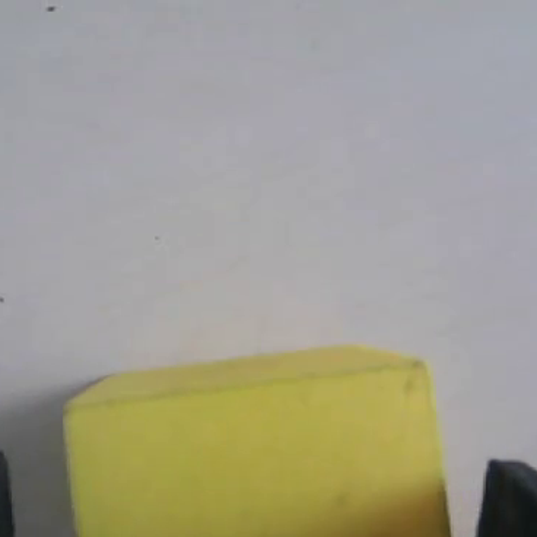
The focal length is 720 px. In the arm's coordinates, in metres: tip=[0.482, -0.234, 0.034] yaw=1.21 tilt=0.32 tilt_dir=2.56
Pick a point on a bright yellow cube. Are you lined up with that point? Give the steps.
Bright yellow cube: at (264, 533)
Spot straight below the gripper: (256, 509)
Error right in the image ≈ 0.000 m
Error up in the image ≈ -0.001 m
Image right, in the arm's axes = (cos(yaw), sin(yaw)) = (cos(1.21), sin(1.21)) = (0.353, 0.936)
Image up, in the arm's axes = (-sin(yaw), cos(yaw)) = (-0.936, 0.353)
Move = error right × image right + error up × image up = 0.000 × (0.353, 0.936) + (-0.001) × (-0.936, 0.353) = (0.001, 0.000) m
New position = tip + move = (0.482, -0.234) + (0.001, 0.000) = (0.483, -0.234) m
Length of the move = √(0.001² + 0.000²) = 0.001 m
Lined up (within 0.02 m)? 0.001 < 0.02, so yes
